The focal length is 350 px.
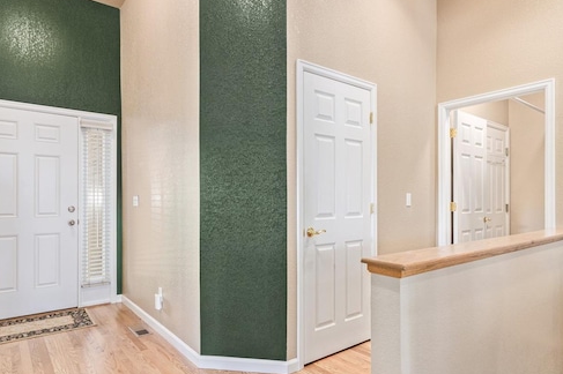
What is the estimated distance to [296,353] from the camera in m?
2.32

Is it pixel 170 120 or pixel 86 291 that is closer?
pixel 170 120

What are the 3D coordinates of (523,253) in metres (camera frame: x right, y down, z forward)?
(1.18, 0.33, 1.81)

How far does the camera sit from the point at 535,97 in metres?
4.51

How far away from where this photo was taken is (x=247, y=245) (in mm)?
2314

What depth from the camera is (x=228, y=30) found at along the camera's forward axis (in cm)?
239

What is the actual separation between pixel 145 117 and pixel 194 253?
1.58 metres

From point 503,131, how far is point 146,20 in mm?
4190

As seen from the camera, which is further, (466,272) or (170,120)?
(170,120)

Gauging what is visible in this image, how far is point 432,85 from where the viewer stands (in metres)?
3.62

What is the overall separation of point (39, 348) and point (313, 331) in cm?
212

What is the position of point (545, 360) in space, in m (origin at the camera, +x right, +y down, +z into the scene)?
(1.47, 0.98, 2.05)

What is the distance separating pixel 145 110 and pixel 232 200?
1579 millimetres

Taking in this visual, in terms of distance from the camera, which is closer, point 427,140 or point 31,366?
point 31,366

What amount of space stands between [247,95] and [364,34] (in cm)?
124

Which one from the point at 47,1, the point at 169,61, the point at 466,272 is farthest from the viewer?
the point at 47,1

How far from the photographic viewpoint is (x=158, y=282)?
2.93m

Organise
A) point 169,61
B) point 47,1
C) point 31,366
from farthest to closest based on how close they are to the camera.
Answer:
point 47,1
point 169,61
point 31,366

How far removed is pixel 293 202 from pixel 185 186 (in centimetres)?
84

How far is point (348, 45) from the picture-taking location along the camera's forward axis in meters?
2.80

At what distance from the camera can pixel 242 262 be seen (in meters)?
2.32

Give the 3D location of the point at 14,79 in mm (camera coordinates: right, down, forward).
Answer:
(-2583, -1041, 3181)

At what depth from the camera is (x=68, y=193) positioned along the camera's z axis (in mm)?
3449
